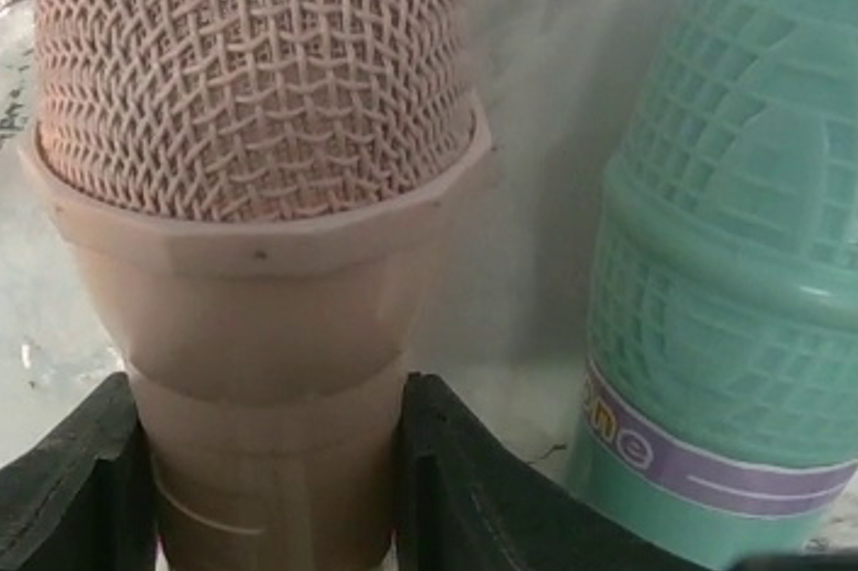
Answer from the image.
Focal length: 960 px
Measured from the fingertips, the microphone at (256, 147) is 72 mm away.
